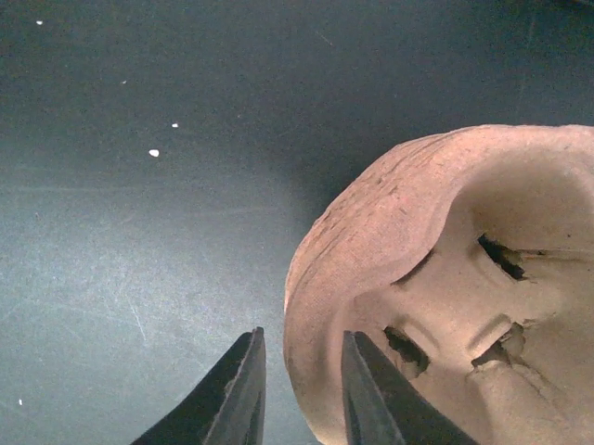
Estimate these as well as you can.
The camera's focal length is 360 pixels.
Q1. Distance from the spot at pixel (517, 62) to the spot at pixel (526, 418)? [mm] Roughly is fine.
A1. 159mm.

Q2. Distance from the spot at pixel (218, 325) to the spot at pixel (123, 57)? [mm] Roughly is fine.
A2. 144mm.

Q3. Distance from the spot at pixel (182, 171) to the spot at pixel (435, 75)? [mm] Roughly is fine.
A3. 135mm.

